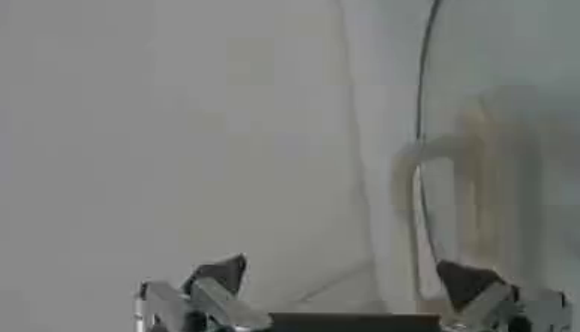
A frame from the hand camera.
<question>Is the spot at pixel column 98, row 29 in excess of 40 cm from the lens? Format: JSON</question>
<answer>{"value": true}</answer>
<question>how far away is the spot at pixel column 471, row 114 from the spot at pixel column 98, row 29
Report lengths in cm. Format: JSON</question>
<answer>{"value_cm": 45.0}</answer>
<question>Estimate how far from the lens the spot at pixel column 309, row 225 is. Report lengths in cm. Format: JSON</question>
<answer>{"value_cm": 62.9}</answer>
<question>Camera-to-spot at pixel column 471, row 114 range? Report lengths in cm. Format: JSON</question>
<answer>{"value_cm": 29.8}</answer>
